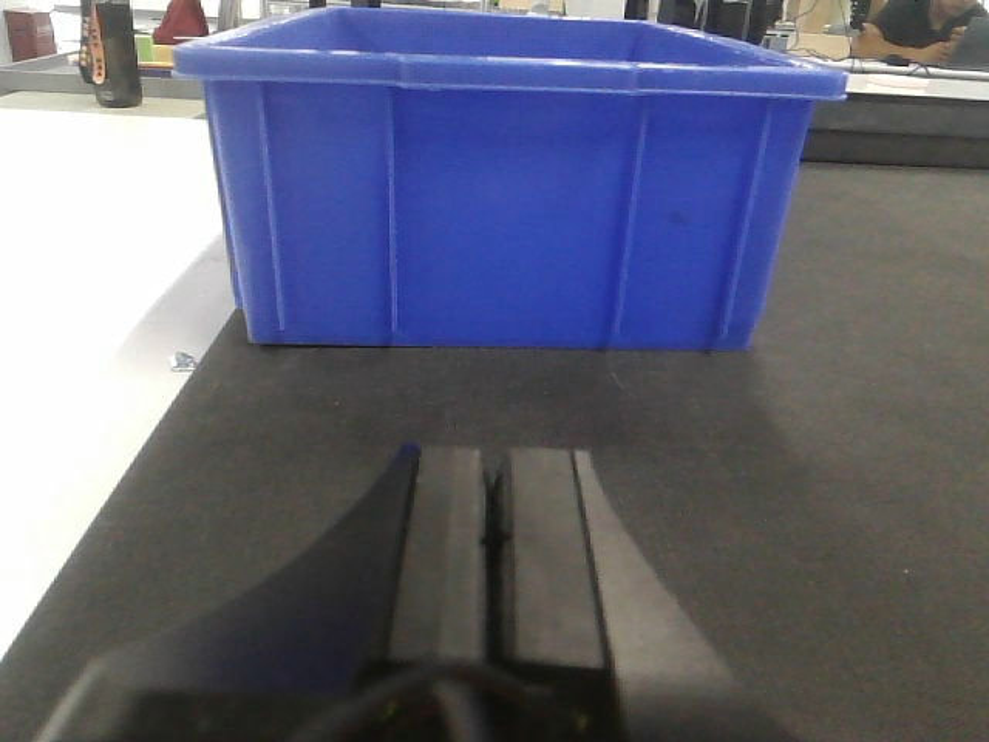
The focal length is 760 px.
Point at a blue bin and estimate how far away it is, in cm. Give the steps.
Position in the image: (444, 176)
Endpoints: (218, 174), (791, 183)
Span in pixels = √((791 − 218)² + (183 − 174)²) = 573 px
Real span ≈ 31.6 cm
Depth = focal length × real span ÷ span in pixels = 760 × 31.6 ÷ 573 = 41.9 cm
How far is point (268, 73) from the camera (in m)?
0.377
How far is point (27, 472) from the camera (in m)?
0.390
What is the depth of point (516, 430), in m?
0.386
